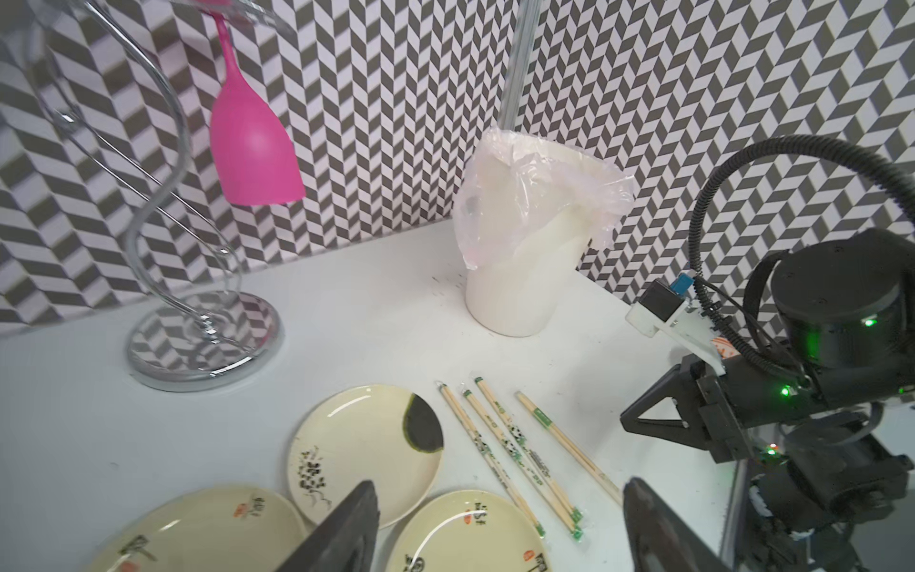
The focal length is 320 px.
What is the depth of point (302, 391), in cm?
38.5
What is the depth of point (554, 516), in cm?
34.3
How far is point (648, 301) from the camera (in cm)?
29.7
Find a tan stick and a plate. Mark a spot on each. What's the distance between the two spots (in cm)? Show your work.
Tan stick: pixel (535, 457), depth ≈ 38.2 cm
Plate: pixel (370, 434), depth ≈ 36.2 cm
Offset across the image ≈ 19.3 cm
Depth offset = 38.2 - 36.2 = 2.0 cm
Straight-line distance = √(offset across the image² + depth offset²) = √(19.3² + 2.0²) = 19.4 cm
